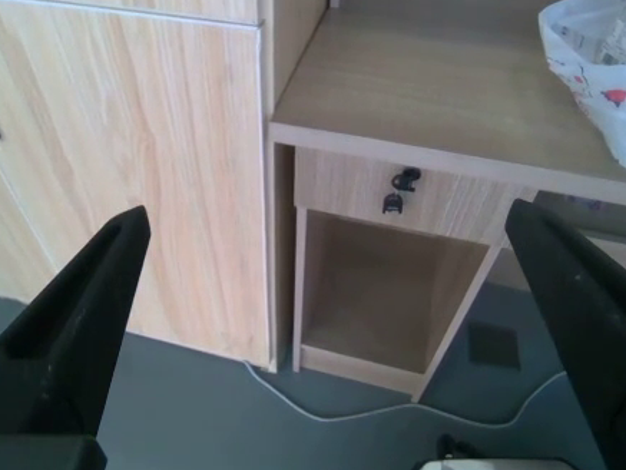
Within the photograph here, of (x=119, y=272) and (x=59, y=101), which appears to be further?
(x=59, y=101)

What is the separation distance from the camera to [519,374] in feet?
3.39

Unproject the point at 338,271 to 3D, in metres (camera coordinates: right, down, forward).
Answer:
(0.053, 0.081, 1.034)

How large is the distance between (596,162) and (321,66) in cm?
32.9

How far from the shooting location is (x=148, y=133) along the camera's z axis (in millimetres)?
564

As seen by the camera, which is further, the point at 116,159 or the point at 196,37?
the point at 116,159

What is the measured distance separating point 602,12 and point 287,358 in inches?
31.27

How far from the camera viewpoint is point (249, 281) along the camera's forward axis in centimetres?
74.1

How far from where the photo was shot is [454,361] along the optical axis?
3.412 ft

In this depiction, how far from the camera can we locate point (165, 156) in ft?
1.92

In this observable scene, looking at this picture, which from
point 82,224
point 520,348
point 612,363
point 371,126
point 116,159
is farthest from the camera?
point 520,348

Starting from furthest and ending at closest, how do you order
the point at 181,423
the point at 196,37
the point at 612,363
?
the point at 181,423, the point at 196,37, the point at 612,363

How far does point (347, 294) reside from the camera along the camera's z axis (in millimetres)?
1002

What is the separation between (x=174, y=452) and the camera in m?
0.88

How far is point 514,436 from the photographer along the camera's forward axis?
96.4cm

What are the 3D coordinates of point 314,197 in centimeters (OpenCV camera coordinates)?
(0.0, -4.8, 60.7)

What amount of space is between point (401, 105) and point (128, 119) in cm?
32.6

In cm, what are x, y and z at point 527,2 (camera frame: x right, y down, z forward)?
(33.0, -36.0, 75.3)

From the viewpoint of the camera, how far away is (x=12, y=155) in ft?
2.08

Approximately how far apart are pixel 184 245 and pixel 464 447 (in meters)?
0.68

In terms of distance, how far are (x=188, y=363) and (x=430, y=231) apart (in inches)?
24.82

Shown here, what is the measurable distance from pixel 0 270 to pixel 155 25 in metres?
0.68
